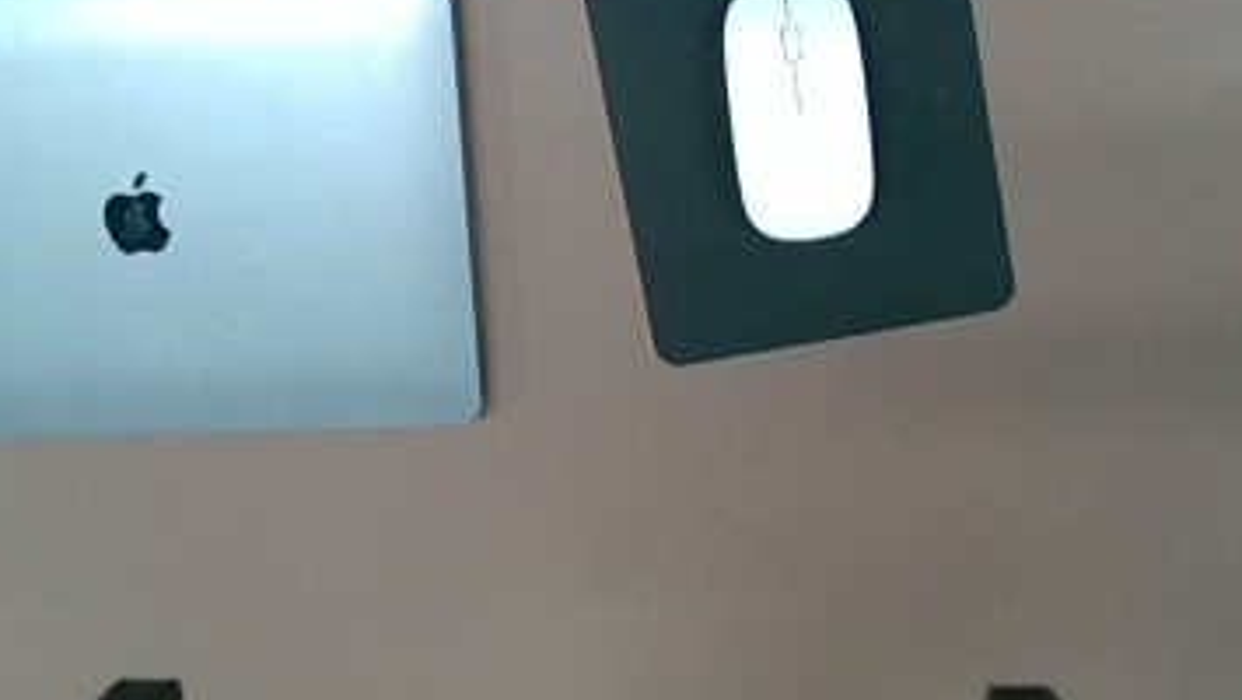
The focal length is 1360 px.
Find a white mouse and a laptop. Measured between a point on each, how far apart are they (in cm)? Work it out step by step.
White mouse: at (792, 36), depth ~ 56.8 cm
Laptop: at (124, 201), depth ~ 61.1 cm
Gap across the image ~ 30.5 cm
Depth gap = 61.1 - 56.8 = 4.3 cm
Distance = sqrt(gap across the image**2 + depth gap**2) = sqrt(30.5**2 + 4.3**2) = 30.8 cm
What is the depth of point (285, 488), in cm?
64.2
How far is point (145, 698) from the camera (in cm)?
14.1
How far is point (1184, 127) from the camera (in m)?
0.594
